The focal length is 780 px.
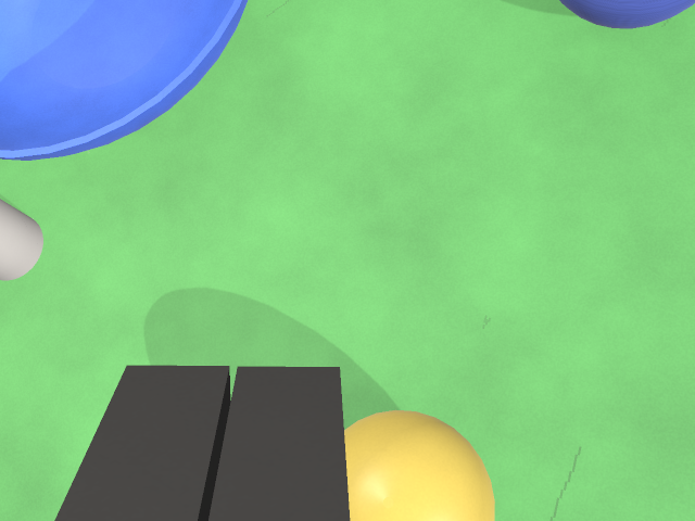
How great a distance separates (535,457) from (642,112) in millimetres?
134

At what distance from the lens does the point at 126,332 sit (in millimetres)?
309

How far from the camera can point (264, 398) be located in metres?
0.095

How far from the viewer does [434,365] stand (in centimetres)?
28.2

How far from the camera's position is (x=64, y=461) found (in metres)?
0.298

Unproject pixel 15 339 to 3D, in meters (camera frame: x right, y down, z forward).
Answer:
(-0.137, 0.033, 0.318)

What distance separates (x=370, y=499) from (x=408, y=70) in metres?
0.178

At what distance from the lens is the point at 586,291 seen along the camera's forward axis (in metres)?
0.279

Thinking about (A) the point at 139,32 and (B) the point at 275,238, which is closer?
(B) the point at 275,238

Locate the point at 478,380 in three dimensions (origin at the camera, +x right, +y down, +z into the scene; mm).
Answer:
(46, 42, 277)

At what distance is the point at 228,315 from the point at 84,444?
0.075 m

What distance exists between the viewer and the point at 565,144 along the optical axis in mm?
297

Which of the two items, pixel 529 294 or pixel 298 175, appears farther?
pixel 298 175

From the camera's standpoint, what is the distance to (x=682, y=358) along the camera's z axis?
0.875ft

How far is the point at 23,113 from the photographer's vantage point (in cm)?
34.0

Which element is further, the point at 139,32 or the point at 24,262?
the point at 139,32

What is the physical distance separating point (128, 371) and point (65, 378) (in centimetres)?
22.6
